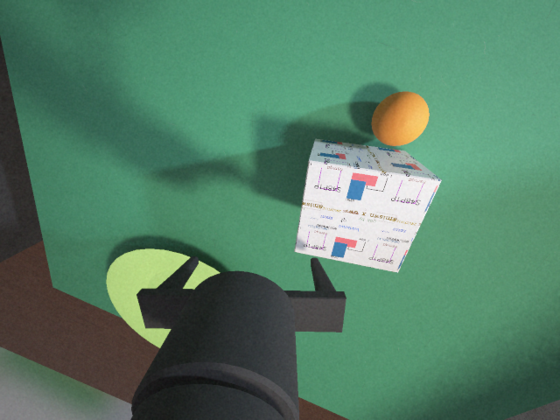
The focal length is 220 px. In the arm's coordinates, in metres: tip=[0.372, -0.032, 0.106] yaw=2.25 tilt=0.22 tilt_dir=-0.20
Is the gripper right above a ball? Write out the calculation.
Ball: at (400, 118)
Spot straight below the gripper: (279, 203)
Gap right in the picture ≈ 0.096 m
Gap up in the picture ≈ 0.096 m
Picture right, in the arm's axes = (cos(yaw), sin(yaw)) = (cos(2.25), sin(2.25)) = (-0.628, 0.778)
Picture up, in the arm's axes = (-sin(yaw), cos(yaw)) = (-0.778, -0.628)
Move = gap right · picture right + gap up · picture up = 0.096 · (-0.628, 0.778) + 0.096 · (-0.778, -0.628) = (-0.135, 0.014) m
Target = tip + move = (0.372, -0.032) + (-0.135, 0.014) = (0.237, -0.018) m
Distance to move = √((-0.135)² + 0.014²) = 0.136 m
Lined up (within 0.02 m)? 0.136 ≥ 0.02, so no
